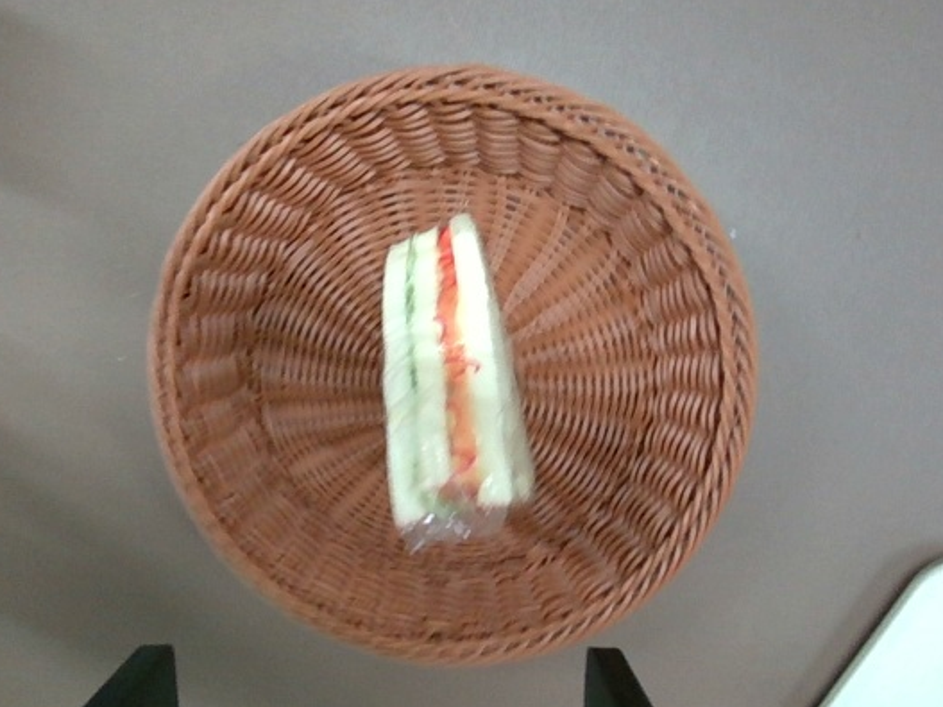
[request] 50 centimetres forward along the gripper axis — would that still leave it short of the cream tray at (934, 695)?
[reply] No.
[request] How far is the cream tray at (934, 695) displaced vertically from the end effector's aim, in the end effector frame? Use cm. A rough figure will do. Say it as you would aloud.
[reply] Fourteen centimetres down.
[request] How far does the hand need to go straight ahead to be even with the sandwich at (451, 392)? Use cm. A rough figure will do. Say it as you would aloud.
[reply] Thirteen centimetres.
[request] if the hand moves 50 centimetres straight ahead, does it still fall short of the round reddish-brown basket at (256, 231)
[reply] No.
